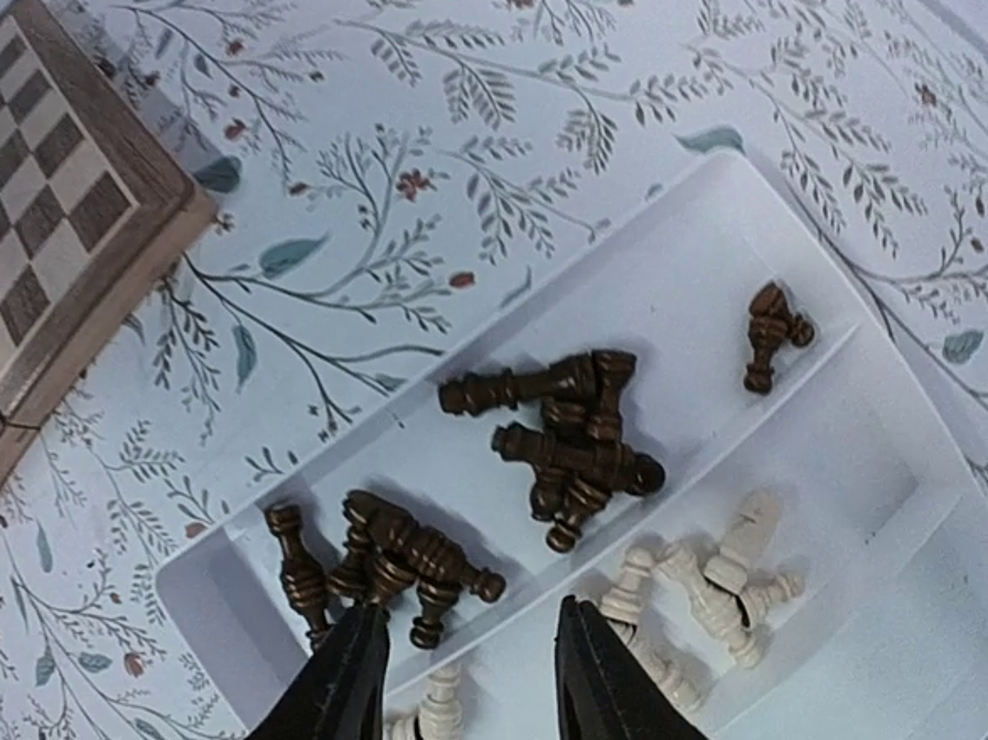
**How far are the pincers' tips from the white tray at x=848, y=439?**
7.0 in

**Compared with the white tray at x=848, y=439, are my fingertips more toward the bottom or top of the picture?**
bottom

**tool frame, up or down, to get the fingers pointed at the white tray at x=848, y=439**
down

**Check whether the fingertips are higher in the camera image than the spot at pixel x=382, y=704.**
yes

